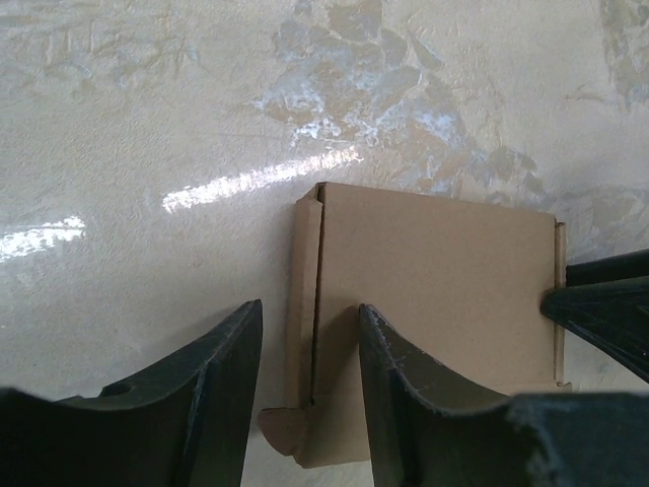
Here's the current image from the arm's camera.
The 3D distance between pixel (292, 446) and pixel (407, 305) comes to 68 millimeters.
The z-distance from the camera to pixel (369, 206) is 154 millimeters.
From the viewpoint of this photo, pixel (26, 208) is 136 millimeters away.
